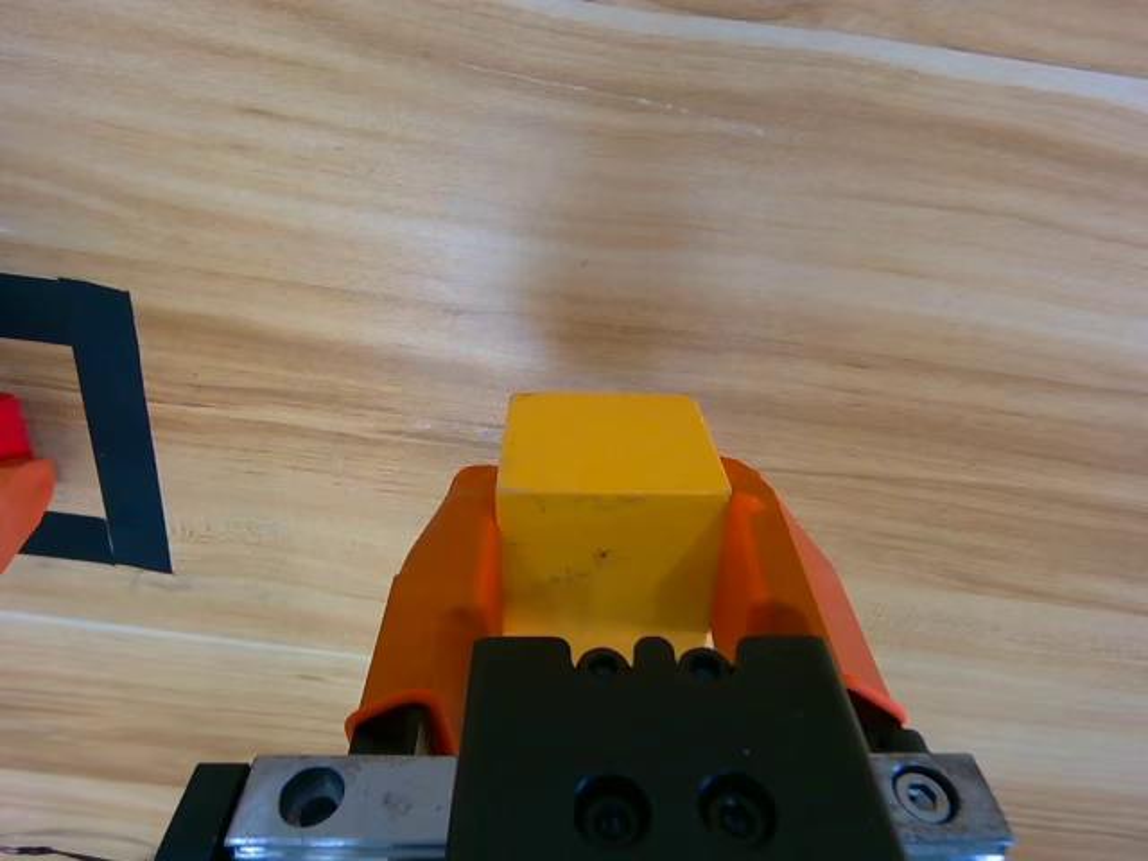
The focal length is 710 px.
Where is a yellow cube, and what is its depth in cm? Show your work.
Location: (612, 479)
Edges: (499, 525), (721, 525)
Apparent span = 721 - 499 = 222 px
Actual span ≈ 3.9 cm
Distance = focal length × actual span / apparent span = 710 × 3.9 / 222 = 12.5 cm
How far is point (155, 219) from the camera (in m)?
0.190
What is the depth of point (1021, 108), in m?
0.172
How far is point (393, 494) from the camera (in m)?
0.229
